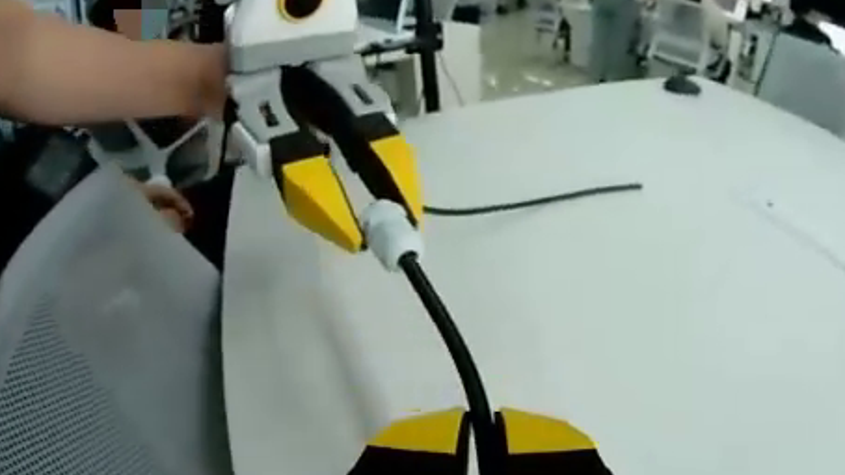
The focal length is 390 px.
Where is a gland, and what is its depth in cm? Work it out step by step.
Pixel: (391, 241)
Edges: (366, 245), (412, 224)
Apparent size = √((412 - 366)² + (245 - 224)²) = 51 px
Real size ≈ 2.1 cm
Distance from the camera = focal length × real size / apparent size = 390 × 2.1 / 51 = 16.1 cm
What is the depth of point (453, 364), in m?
0.25
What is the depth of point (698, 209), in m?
0.39
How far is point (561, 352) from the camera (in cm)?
25.4
